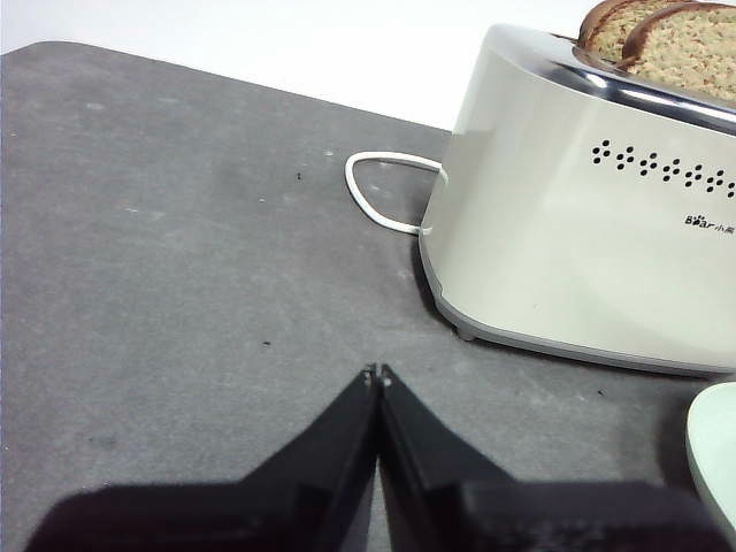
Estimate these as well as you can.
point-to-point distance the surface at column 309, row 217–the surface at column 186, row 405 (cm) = 22.2
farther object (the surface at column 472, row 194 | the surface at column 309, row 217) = surface at column 309, row 217
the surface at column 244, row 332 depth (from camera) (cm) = 31.1
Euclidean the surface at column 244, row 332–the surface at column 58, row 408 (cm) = 10.1
